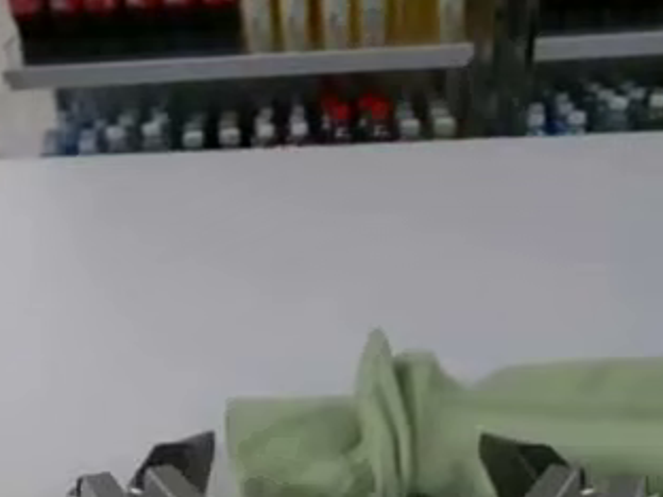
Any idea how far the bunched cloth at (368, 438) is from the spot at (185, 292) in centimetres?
~16.1 centimeters

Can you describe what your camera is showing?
A rumpled light green cloth lies on a white surface near the dark gripper fingers, with blurry shelves of bottled drinks in the background.

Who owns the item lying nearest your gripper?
I can't tell from the photo.

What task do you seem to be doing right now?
I seem to be handling or folding a piece of fabric on a flat surface.

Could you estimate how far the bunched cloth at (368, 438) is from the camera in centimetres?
~26.5 centimeters

